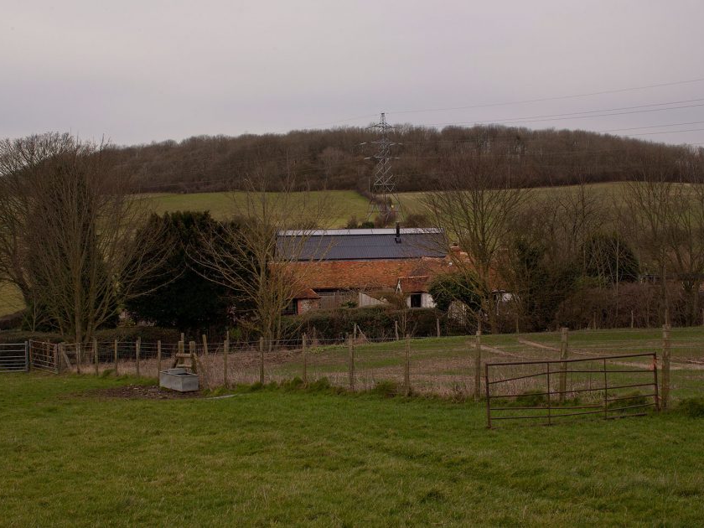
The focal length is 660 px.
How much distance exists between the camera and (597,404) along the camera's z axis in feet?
39.9

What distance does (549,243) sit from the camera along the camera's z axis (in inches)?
1326

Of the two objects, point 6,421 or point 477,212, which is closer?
point 6,421

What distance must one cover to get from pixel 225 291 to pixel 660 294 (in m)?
23.5

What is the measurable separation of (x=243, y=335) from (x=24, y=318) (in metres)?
12.5

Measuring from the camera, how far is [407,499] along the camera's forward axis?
7.84 meters

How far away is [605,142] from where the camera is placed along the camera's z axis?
205ft

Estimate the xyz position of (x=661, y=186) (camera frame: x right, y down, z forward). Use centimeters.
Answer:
(1765, -442, 3738)

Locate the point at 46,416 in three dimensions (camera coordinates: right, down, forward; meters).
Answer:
(-7.12, 3.57, 15.29)

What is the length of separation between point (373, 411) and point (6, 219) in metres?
28.9

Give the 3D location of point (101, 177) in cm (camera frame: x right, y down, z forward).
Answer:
(-1227, -425, 3216)

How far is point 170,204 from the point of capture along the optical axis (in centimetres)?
6962

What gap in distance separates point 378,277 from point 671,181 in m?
19.7

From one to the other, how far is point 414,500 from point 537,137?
5833 cm

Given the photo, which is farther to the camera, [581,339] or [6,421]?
[581,339]

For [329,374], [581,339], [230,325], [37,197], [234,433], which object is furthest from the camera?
[230,325]

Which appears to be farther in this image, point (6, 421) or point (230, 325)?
point (230, 325)

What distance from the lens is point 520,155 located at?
151ft

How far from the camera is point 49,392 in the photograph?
20.0 m

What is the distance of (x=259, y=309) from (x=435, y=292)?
10.3 metres

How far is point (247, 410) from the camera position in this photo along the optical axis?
14.5 meters

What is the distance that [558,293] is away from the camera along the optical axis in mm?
32563

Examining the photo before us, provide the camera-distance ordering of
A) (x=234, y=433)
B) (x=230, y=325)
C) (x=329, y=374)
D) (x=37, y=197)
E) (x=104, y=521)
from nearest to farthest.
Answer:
1. (x=104, y=521)
2. (x=234, y=433)
3. (x=329, y=374)
4. (x=37, y=197)
5. (x=230, y=325)
